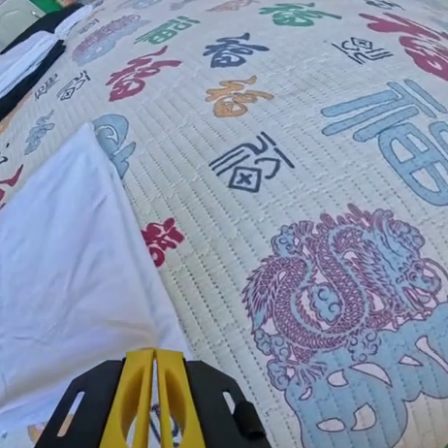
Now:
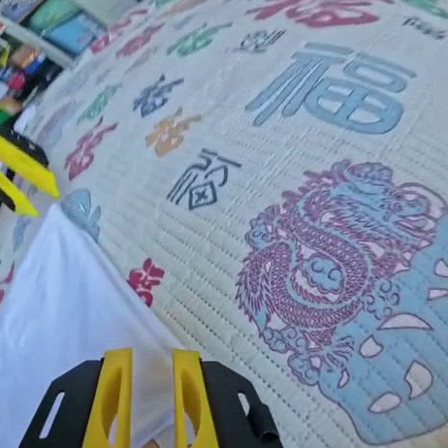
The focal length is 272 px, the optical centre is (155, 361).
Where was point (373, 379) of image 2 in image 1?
[329, 403]
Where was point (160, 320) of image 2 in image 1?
[163, 283]
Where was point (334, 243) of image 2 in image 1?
[345, 281]
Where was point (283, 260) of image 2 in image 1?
[297, 276]
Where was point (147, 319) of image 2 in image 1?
[150, 279]
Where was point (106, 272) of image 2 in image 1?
[122, 214]
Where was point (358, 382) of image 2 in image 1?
[316, 400]
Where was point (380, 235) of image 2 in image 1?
[387, 292]
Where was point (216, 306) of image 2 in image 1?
[223, 291]
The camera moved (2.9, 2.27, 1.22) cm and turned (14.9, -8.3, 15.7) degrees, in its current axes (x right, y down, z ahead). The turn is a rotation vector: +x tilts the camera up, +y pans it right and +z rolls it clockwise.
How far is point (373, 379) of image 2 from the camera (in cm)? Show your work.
Same point in image 1: (329, 403)
Lens distortion: too large to triangulate
Estimated depth ≈ 13.3 cm
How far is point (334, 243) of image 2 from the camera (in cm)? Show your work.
Same point in image 1: (345, 281)
Lens distortion: too large to triangulate
Estimated depth ≈ 14.9 cm
